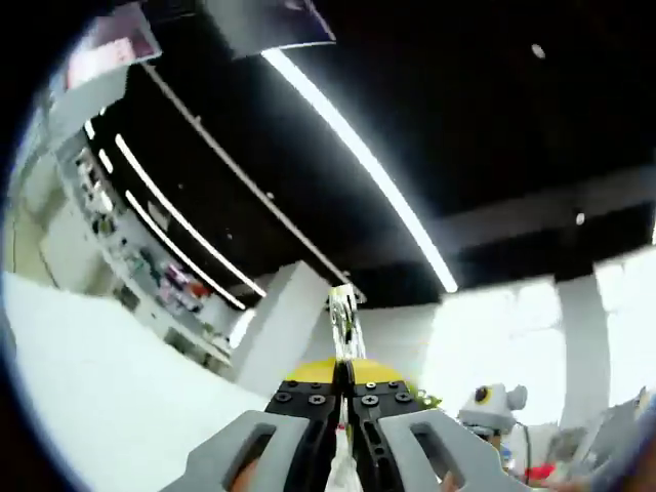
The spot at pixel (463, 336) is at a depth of 2175 millimeters.
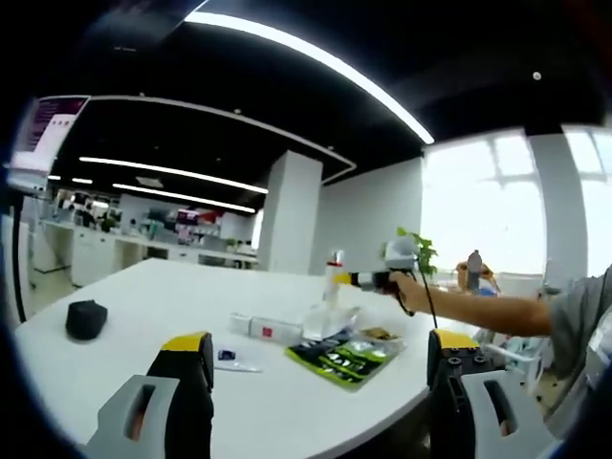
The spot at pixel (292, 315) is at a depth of 436 millimeters.
